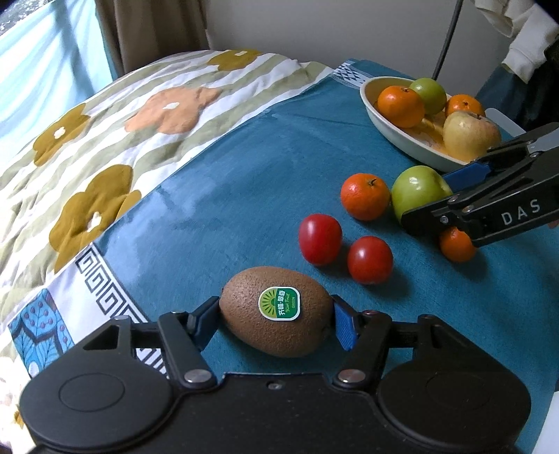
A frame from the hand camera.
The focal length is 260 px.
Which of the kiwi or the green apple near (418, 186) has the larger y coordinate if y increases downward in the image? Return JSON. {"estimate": "the kiwi"}
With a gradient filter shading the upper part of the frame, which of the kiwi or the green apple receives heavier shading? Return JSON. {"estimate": "the green apple"}
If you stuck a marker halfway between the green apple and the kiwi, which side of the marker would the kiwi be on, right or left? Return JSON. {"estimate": "left"}
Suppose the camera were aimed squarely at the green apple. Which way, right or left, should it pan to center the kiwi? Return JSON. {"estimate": "left"}
